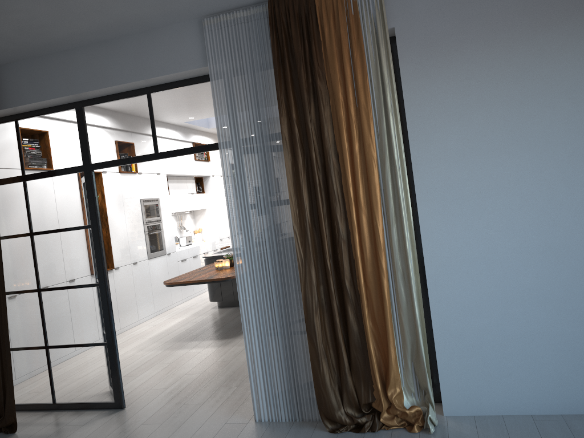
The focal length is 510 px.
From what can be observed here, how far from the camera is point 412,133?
3.47 meters

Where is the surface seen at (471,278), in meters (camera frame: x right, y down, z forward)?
(1.21, 0.49, 3.41)

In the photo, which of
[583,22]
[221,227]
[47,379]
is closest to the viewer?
[583,22]

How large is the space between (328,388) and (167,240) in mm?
6139

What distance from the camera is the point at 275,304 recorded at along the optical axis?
3716 mm

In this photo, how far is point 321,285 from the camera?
11.6 ft

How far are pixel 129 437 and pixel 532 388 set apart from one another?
9.55ft

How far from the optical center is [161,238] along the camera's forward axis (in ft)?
27.8

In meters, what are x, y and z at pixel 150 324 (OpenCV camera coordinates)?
(-2.19, 1.83, 7.80)

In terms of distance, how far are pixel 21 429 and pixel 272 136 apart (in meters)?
3.24

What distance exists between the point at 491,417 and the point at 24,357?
158 inches

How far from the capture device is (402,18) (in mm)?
3452

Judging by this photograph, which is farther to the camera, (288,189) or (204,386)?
(204,386)

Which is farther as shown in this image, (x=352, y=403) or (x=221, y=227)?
(x=221, y=227)

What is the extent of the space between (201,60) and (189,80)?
31cm

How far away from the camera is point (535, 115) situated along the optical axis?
3.27 metres

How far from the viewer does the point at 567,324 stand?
327 cm

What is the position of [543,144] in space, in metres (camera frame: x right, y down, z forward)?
(1.62, -0.40, 3.26)

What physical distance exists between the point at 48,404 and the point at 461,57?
4.52 meters

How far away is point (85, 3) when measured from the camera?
131 inches

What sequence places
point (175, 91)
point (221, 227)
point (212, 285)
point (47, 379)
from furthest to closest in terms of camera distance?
1. point (221, 227)
2. point (212, 285)
3. point (47, 379)
4. point (175, 91)

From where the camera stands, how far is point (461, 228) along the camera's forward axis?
3.41 m

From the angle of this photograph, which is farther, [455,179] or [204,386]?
[204,386]
